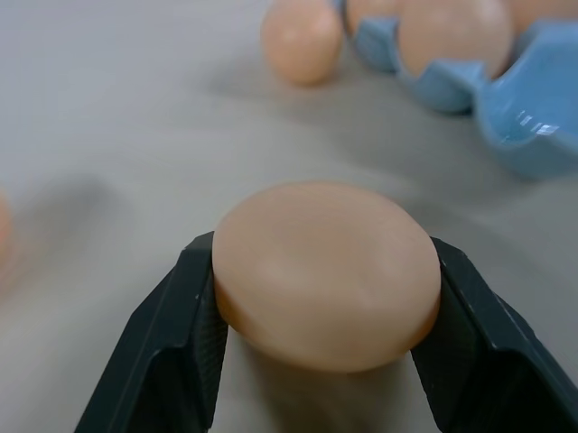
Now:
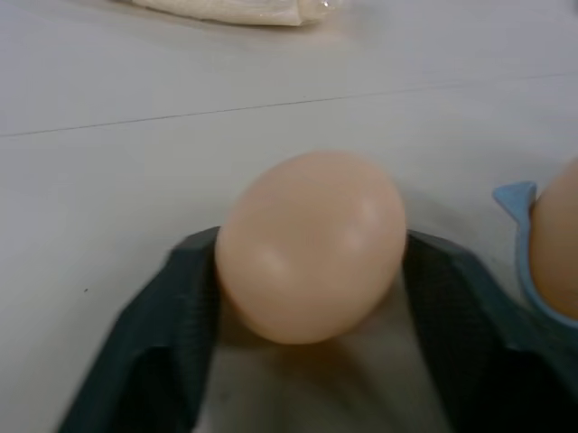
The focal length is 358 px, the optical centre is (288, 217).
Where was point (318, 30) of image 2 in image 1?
out of view
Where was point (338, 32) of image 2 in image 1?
out of view
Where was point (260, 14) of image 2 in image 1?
out of view
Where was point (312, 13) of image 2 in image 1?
out of view
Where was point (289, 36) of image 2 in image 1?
out of view
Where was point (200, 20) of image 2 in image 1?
out of view
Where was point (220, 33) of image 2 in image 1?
out of view
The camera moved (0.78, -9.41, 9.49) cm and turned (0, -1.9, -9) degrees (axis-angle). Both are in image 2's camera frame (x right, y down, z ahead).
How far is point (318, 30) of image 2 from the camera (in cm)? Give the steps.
In image 1: out of view, so can't triangulate
Estimated depth ~ 23.4 cm
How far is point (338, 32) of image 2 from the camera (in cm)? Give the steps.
In image 1: out of view, so can't triangulate
Estimated depth ~ 23.2 cm
